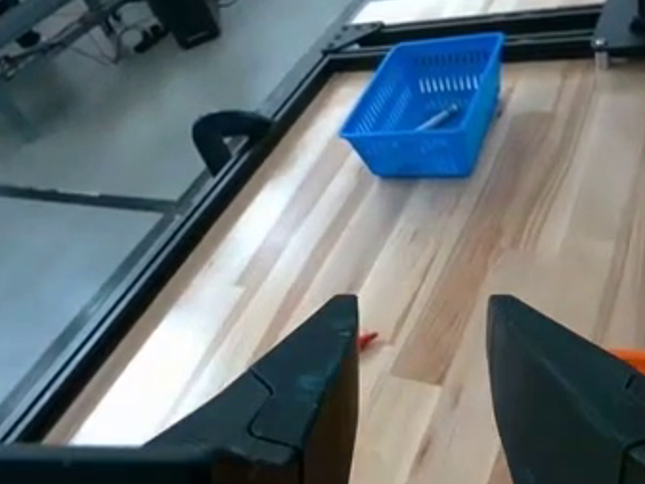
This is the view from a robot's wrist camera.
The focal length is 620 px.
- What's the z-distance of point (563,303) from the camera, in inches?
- 15.2 in
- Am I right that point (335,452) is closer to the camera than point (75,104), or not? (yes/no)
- yes
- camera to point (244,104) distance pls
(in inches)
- 108.6 in
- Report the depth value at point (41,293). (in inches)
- 87.6 in
